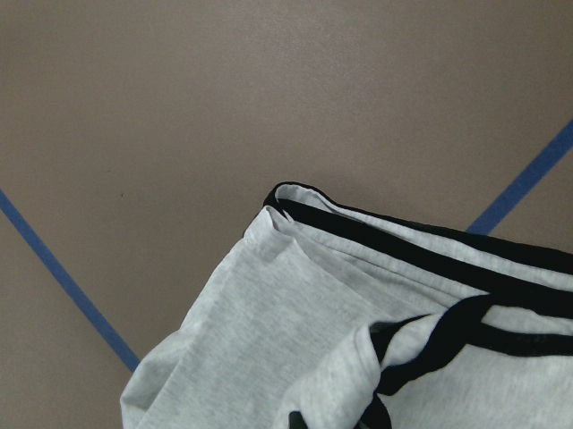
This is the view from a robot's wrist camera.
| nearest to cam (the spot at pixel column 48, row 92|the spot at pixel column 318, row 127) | The spot at pixel column 318, row 127 |
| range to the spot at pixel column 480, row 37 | 9.6 in |
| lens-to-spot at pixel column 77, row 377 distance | 11.3 in |
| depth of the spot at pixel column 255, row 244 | 9.8 in |
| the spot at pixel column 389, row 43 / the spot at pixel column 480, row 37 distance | 2.0 in |
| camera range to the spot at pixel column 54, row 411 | 11.4 in |
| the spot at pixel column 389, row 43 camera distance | 10.0 in |
